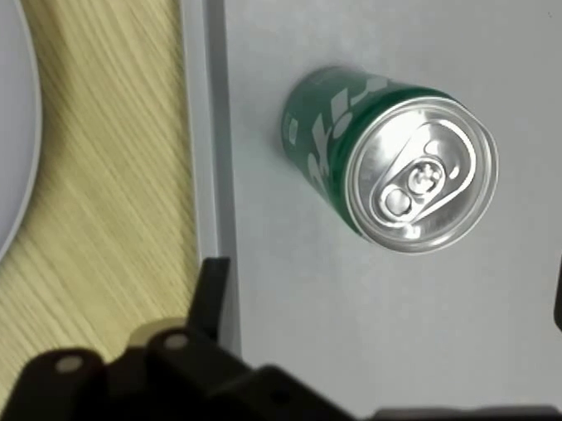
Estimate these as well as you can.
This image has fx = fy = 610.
[request] Can you tell whether the silver can lid at x=421, y=174 is broader than 1.3 in?
[reply] yes
[request] The silver can lid at x=421, y=174 — depth, in inches? Use a full sentence.
[reply] The camera's distance to the silver can lid at x=421, y=174 comes out to 7.7 in.
